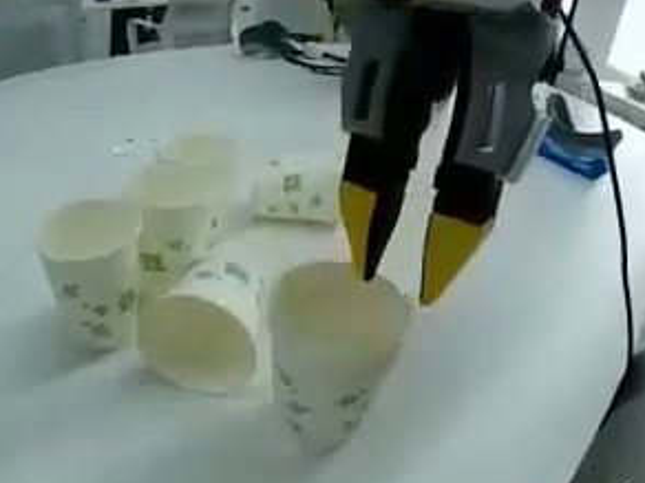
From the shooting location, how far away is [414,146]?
0.197 metres

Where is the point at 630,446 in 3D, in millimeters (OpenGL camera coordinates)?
(248, -159, -288)

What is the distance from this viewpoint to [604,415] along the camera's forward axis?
1.005 ft

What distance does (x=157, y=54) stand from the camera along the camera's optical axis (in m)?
1.100

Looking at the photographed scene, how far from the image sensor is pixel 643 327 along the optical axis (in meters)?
0.411

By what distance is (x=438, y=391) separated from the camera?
0.307 m

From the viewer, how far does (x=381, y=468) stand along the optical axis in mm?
249

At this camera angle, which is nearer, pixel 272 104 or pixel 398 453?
pixel 398 453

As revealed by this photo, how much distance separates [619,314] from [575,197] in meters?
0.317

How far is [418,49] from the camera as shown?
0.177m

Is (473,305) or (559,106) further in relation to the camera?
(559,106)

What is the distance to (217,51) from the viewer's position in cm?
116.5

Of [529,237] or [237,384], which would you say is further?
[529,237]

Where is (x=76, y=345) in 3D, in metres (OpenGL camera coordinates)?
(-0.174, -0.068, -0.290)

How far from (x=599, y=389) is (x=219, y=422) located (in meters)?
0.303

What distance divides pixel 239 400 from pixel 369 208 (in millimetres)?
154

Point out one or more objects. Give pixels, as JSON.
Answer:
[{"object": "clustered white paper cups", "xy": [182, 263]}]

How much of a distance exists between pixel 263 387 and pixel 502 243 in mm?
335
